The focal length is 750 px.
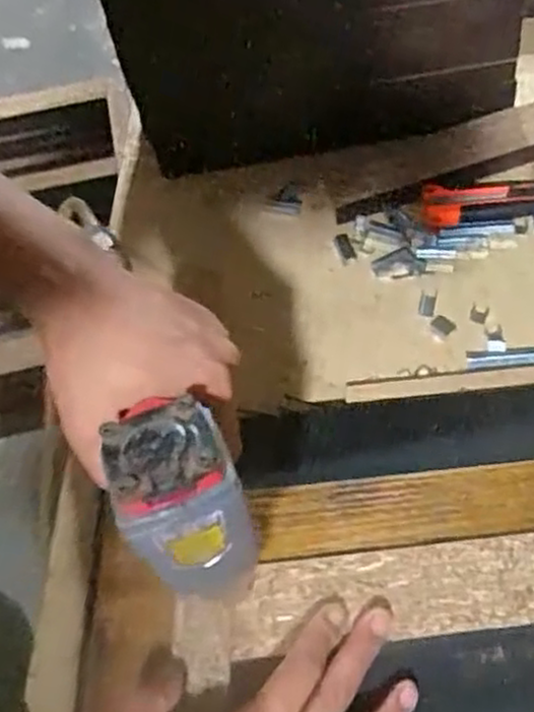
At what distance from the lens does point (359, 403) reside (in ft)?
1.674

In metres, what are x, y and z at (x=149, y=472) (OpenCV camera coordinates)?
(-0.043, 0.046, 0.301)

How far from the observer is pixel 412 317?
0.551 m

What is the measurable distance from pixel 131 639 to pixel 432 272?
0.334m

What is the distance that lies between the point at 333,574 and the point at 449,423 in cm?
13.6

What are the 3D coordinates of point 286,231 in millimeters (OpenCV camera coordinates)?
(19, -100, 619)

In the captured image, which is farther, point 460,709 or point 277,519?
point 277,519

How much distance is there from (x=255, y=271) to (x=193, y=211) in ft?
0.292

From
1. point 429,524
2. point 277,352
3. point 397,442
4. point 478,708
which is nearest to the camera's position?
point 478,708

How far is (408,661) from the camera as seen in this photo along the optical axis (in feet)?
1.306

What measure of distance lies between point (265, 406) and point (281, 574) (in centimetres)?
13.9

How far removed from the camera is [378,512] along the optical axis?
1.427 ft

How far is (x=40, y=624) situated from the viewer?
474 mm

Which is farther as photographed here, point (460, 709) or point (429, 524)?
point (429, 524)

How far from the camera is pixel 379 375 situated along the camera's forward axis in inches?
20.53

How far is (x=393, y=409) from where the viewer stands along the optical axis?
0.503 meters

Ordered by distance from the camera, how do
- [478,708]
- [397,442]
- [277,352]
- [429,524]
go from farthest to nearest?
[277,352], [397,442], [429,524], [478,708]

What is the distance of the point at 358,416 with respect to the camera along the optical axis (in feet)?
1.659

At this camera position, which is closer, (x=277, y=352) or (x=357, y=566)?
(x=357, y=566)

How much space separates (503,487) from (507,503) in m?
0.011

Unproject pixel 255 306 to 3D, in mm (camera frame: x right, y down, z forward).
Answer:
(-5, -37, 582)

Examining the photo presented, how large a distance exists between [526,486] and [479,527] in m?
0.039

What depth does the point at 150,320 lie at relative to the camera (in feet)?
1.138
